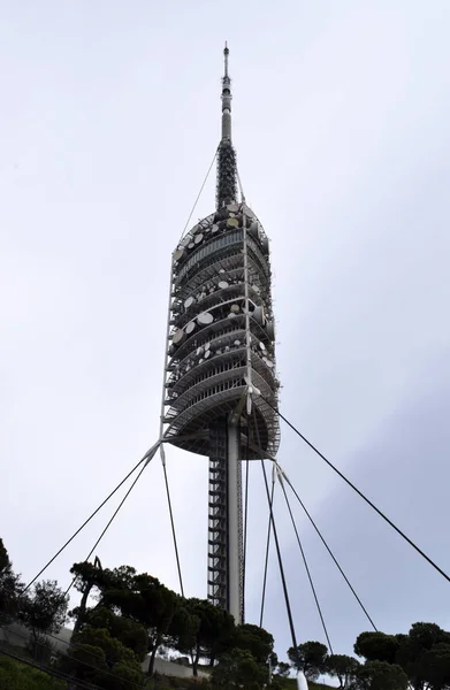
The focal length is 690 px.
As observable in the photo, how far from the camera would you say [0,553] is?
177 ft

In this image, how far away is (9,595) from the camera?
177 ft

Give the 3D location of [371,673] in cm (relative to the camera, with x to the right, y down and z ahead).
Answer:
(1181, 2655, 5544)

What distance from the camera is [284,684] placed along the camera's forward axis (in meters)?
64.1

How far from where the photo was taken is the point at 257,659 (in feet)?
194

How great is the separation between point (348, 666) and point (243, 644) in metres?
10.9

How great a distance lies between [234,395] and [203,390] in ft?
15.8

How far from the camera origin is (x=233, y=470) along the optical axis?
3049 inches

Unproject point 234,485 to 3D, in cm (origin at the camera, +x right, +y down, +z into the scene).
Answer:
(102, 1568, 7631)

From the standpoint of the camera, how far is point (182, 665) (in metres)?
62.6

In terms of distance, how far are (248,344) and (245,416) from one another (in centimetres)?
879

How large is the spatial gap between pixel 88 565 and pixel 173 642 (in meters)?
9.66

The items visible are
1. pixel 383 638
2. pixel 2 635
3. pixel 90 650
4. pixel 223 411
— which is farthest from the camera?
pixel 223 411

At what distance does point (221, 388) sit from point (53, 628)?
31692 mm

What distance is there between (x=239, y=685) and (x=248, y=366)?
34.9 m

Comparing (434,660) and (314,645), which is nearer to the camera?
(434,660)

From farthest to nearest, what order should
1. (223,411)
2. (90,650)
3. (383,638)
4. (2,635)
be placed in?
1. (223,411)
2. (383,638)
3. (2,635)
4. (90,650)

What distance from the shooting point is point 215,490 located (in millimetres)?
77812

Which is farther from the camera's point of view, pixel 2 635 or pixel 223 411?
pixel 223 411

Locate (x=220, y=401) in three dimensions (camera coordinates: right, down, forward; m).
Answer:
(-0.52, 6.44, 77.56)

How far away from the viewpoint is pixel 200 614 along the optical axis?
6100cm

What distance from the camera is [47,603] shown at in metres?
56.2

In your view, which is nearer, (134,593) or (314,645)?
(134,593)
